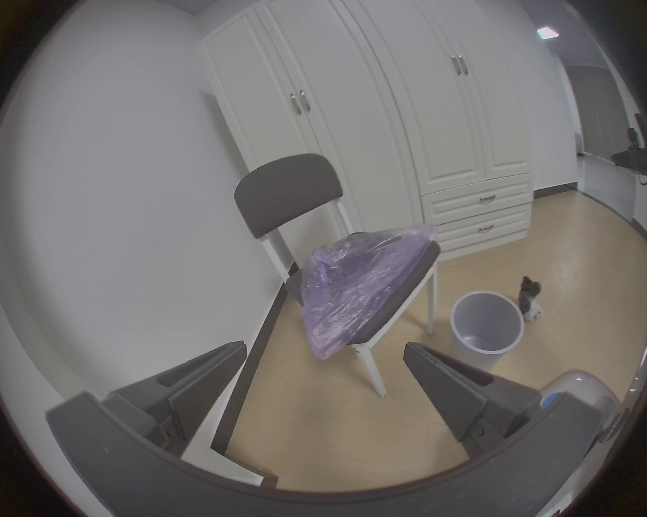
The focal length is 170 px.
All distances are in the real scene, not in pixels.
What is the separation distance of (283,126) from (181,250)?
0.728 metres

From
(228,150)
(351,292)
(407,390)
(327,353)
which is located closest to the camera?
(327,353)

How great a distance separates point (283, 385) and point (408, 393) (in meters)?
0.536

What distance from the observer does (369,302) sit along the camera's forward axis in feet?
1.050

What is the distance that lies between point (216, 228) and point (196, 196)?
0.651 ft

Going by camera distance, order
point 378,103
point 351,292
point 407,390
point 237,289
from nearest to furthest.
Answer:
point 351,292
point 407,390
point 378,103
point 237,289

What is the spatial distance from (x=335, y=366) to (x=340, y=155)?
3.151ft

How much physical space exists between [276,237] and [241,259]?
337 millimetres

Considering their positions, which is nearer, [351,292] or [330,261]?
[351,292]

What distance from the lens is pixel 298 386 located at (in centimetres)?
66.3

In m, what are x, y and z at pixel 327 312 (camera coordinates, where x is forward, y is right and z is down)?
(0.323, 0.008, 0.101)

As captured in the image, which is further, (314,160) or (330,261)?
(314,160)

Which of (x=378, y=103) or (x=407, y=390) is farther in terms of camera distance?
(x=378, y=103)

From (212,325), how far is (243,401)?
0.406 m

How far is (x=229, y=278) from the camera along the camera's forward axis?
2.752ft

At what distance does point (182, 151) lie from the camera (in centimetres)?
65.4

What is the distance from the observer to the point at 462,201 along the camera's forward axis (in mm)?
744

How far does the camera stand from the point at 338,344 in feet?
0.945

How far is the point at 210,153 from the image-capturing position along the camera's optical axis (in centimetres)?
83.9

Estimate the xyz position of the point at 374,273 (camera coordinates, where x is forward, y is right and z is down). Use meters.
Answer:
(0.372, 0.111, 0.031)

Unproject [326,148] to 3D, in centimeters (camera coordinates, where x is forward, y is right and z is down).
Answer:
(73.5, 1.6, -52.2)

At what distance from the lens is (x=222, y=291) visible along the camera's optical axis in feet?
2.545

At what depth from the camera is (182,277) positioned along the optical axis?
597 millimetres
